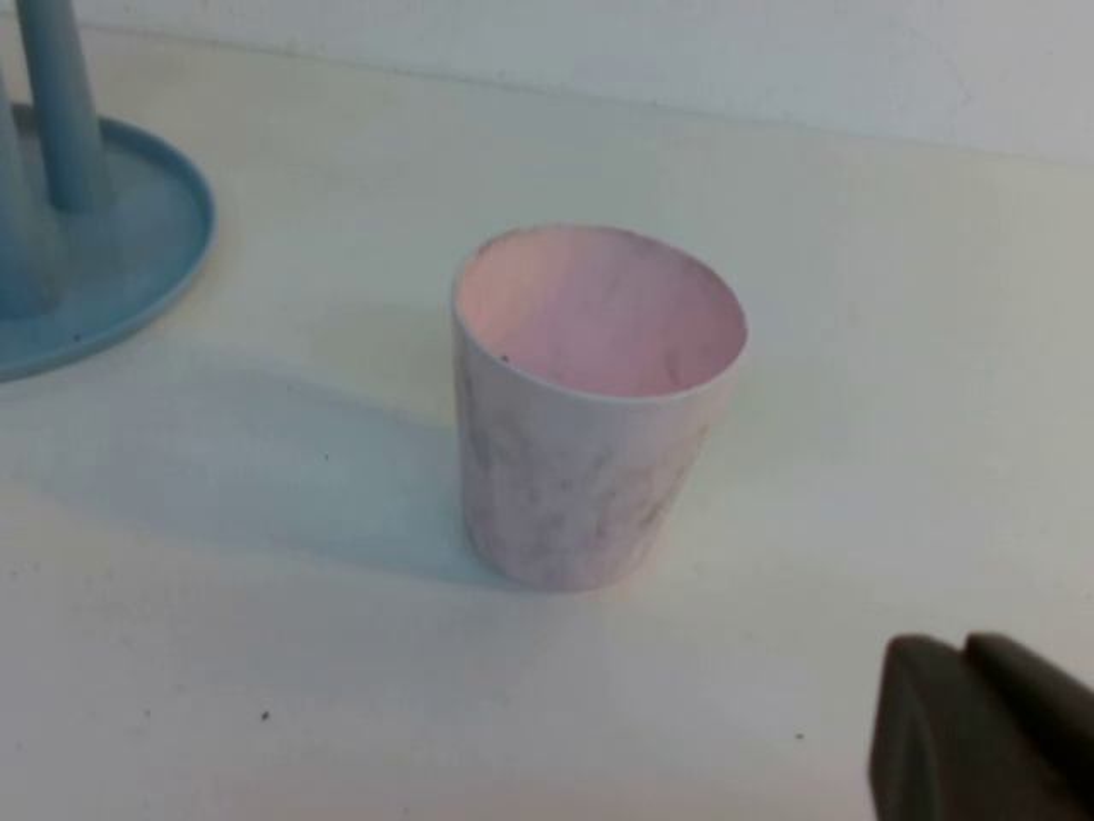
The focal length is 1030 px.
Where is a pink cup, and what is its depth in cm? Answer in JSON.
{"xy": [590, 402], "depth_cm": 24.2}
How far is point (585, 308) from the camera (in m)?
0.31
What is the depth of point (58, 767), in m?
0.24
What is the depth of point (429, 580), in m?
0.30
